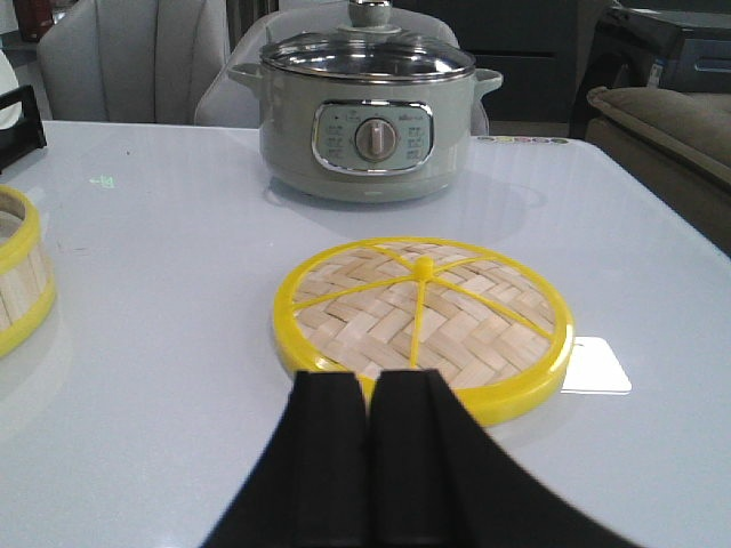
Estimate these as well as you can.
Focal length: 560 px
Determine whether the surface at (217, 496) is positioned farther from the camera than the flat woven lid at (457, 321). (yes/no) Answer: No.
Report the depth value at the surface at (440, 389). Answer in m. Leave out the unit. Answer: 0.106
Kindly provide the distance between the surface at (440, 389) and the flat woven lid at (457, 321). Answer in m. Leave out the unit. Answer: 0.277
Estimate the true distance between the surface at (217, 496) and the surface at (472, 351). Answer in m. Leave out the unit. Answer: 0.172
